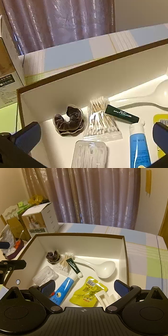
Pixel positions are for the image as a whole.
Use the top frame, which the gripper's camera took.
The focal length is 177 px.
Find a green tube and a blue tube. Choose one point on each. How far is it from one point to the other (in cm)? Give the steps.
Green tube: pixel (121, 115), depth ≈ 34.3 cm
Blue tube: pixel (139, 148), depth ≈ 29.3 cm
Difference across the image ≈ 5.9 cm
Depth difference = 34.3 - 29.3 = 5.0 cm
Straight-line distance = sqrt(difference across the image^2 + depth difference^2) = sqrt(5.9^2 + 5.0^2) = 7.7 cm
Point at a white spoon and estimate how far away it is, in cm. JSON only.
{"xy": [166, 93], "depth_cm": 37.8}
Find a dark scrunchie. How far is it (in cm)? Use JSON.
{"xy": [68, 124], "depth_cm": 33.2}
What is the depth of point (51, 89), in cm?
31.8
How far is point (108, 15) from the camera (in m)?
1.464
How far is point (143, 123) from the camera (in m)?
0.347
